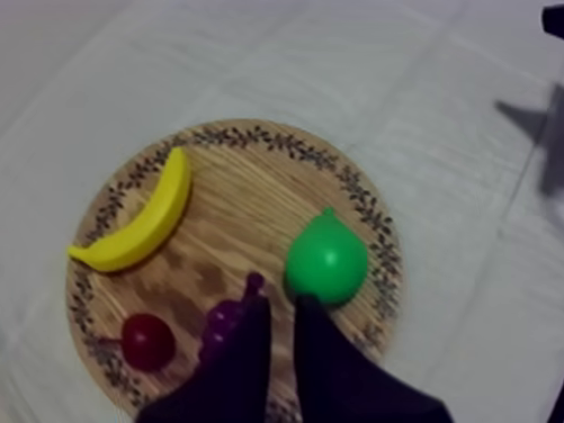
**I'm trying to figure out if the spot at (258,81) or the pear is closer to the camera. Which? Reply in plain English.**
Looking at the spot at (258,81) and the pear, what sits nearer the lens is the pear.

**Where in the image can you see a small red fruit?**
(146,340)

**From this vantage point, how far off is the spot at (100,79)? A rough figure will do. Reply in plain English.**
Looking through the camera, the spot at (100,79) is about 529 mm away.

